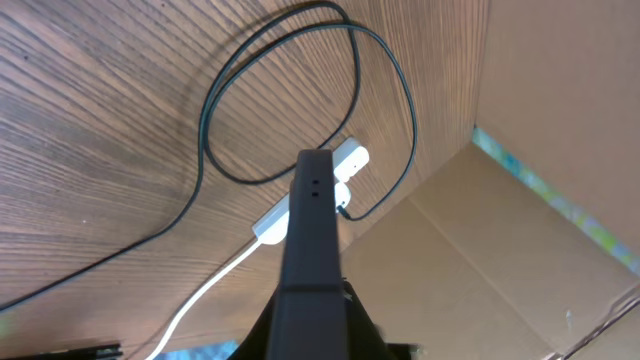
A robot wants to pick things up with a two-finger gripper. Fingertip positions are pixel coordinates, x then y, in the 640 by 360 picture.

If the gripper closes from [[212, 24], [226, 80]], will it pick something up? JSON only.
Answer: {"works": true}

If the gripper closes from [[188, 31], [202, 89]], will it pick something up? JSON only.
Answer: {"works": false, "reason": "misses"}

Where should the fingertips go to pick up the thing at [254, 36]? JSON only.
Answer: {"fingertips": [[240, 18], [253, 48]]}

